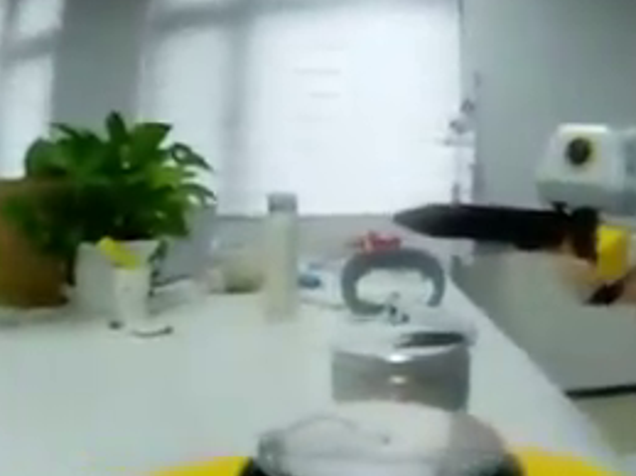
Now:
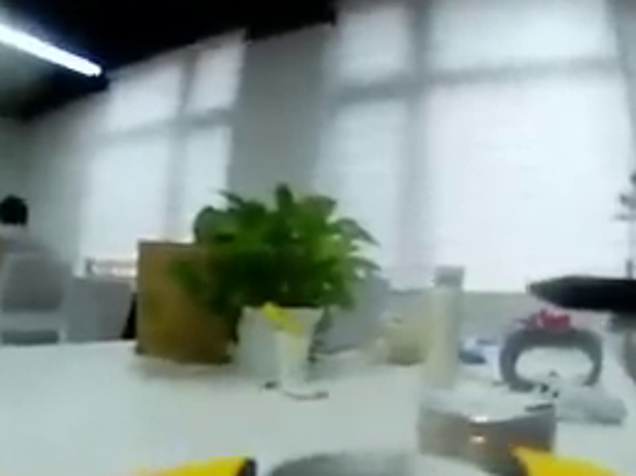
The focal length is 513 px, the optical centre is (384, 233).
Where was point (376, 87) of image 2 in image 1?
[207, 12]
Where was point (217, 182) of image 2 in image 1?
[42, 112]
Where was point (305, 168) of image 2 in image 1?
[130, 94]
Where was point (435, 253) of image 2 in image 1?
[264, 178]
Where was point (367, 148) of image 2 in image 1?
[195, 74]
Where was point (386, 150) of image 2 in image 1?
[215, 76]
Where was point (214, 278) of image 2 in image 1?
[51, 217]
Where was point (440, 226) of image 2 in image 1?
[269, 152]
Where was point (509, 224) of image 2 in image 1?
[335, 147]
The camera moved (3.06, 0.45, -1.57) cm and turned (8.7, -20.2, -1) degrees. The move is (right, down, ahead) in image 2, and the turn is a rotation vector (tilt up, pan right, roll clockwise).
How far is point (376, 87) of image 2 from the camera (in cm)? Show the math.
Match in image 1: (207, 12)
Lens distortion: too large to triangulate
Depth ≈ 286.1 cm
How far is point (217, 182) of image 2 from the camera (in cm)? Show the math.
Match in image 1: (42, 112)
Lens distortion: too large to triangulate
Depth ≈ 324.2 cm
